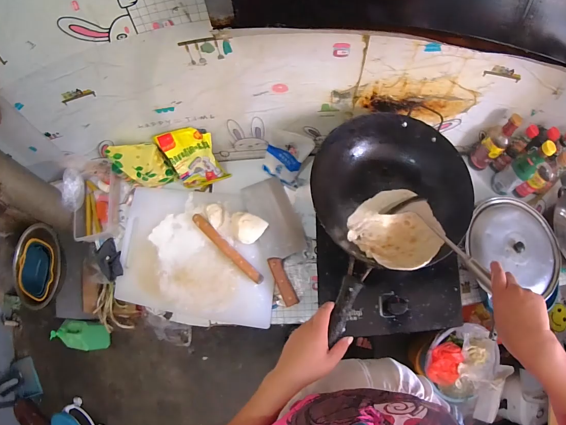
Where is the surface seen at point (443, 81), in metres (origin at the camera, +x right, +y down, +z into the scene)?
(0.313, -0.271, 0.540)

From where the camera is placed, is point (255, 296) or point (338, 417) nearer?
point (338, 417)

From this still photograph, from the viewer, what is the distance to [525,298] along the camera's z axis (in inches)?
11.41

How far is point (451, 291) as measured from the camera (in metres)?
0.617

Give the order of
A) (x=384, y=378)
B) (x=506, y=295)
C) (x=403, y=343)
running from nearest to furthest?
(x=506, y=295) < (x=384, y=378) < (x=403, y=343)

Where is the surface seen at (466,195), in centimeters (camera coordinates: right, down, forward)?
(35.7, -3.6, 54.4)

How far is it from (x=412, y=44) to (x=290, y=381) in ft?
1.851

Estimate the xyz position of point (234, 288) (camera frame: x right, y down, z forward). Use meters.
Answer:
(-0.119, 0.177, 0.730)

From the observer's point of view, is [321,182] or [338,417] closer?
[338,417]

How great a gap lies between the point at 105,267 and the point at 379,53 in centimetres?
81.9

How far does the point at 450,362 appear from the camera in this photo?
0.819 meters

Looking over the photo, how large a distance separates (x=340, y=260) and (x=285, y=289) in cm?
14.9

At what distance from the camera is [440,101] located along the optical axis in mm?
598

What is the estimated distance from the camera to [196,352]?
1.317m

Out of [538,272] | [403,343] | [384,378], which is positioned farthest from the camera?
[403,343]

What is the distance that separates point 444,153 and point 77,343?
1.553 metres

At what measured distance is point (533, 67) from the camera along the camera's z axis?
1.448 ft

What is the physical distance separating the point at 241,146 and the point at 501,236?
68.4cm

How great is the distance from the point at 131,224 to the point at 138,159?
0.663 feet

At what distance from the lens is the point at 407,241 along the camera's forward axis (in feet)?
1.922

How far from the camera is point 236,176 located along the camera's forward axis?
2.723 ft

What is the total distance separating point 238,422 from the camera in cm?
35.8
